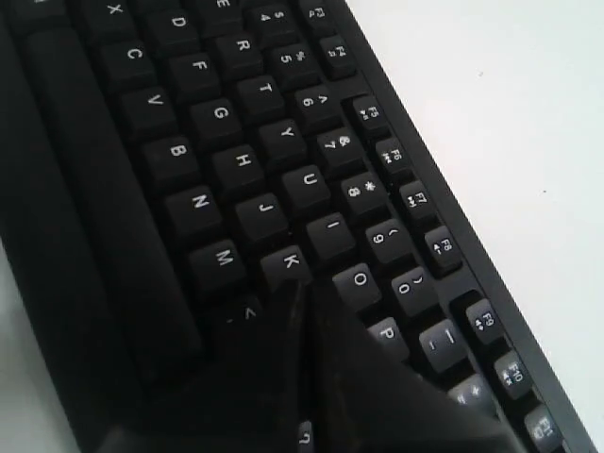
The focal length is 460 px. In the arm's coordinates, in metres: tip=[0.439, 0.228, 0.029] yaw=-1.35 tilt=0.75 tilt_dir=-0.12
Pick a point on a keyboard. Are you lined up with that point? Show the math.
Keyboard: at (204, 153)
Spot straight below the gripper: (284, 342)
Gap right in the picture ~ -0.029 m
Gap up in the picture ~ 0.060 m
Picture right, in the arm's axes = (cos(yaw), sin(yaw)) = (cos(-1.35), sin(-1.35)) = (0.219, -0.976)
Picture up, in the arm's axes = (-sin(yaw), cos(yaw)) = (0.976, 0.219)
Move = gap right * picture right + gap up * picture up = -0.029 * (0.219, -0.976) + 0.060 * (0.976, 0.219) = (0.052, 0.041) m
New position = tip + move = (0.439, 0.228) + (0.052, 0.041) = (0.491, 0.269) m
Length of the move = sqrt(0.052**2 + 0.041**2) = 0.066 m
Lined up (within 0.02 m)? 0.066 >= 0.02, so no
